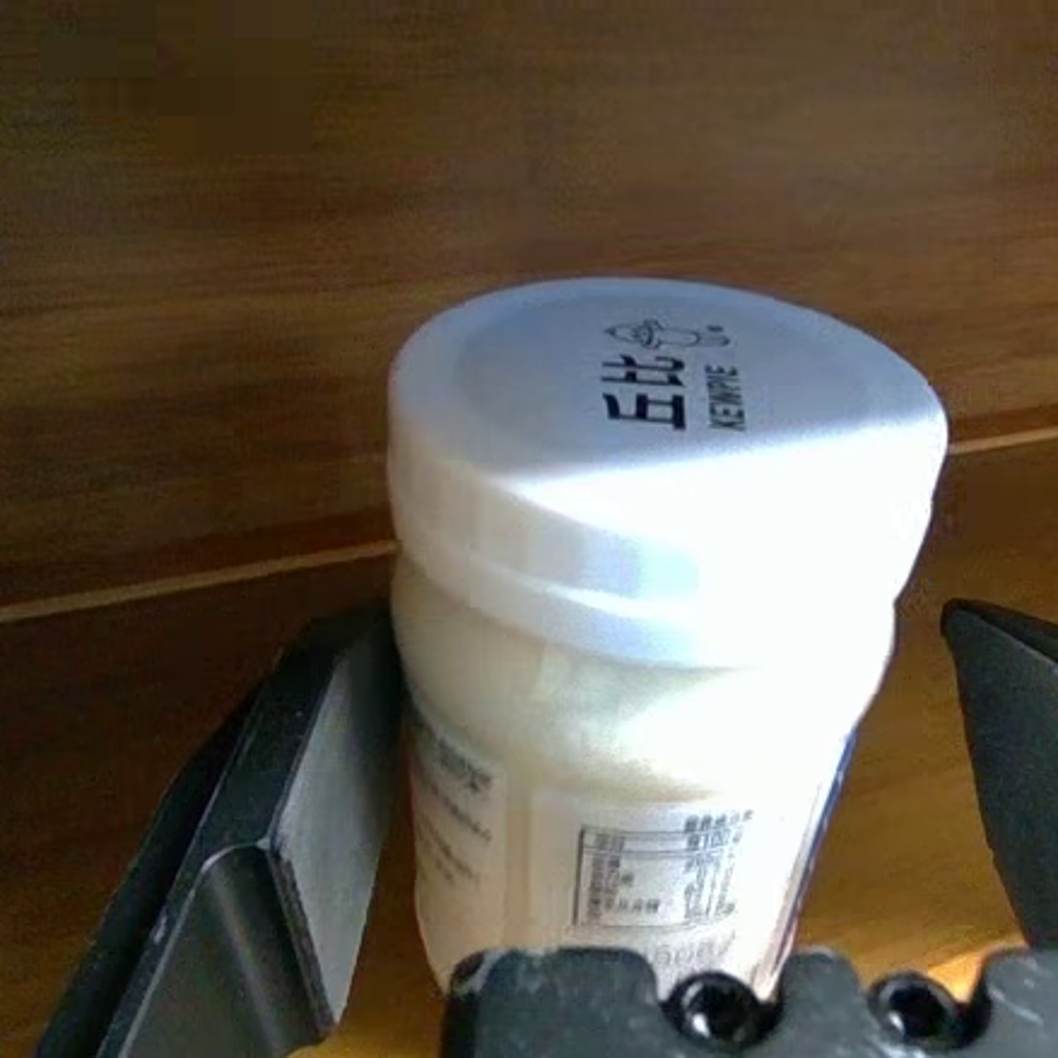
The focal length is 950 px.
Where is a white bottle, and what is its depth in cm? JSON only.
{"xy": [659, 483], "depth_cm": 7.7}
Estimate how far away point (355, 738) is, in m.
0.090
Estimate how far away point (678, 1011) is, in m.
0.061
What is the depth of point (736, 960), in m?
0.102
